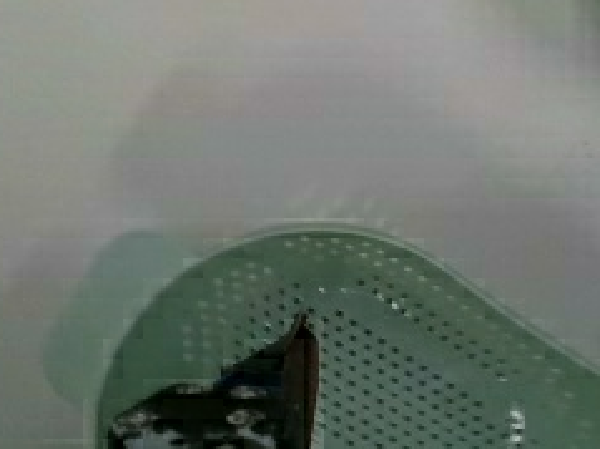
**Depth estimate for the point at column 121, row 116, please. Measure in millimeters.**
374 millimeters

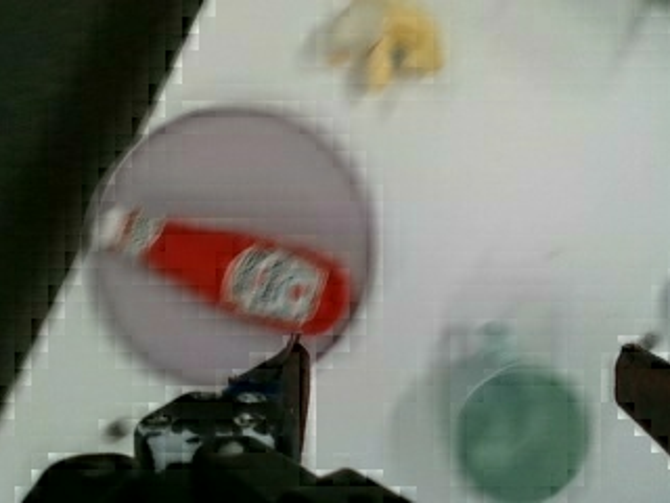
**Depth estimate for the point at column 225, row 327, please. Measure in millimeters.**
572 millimeters

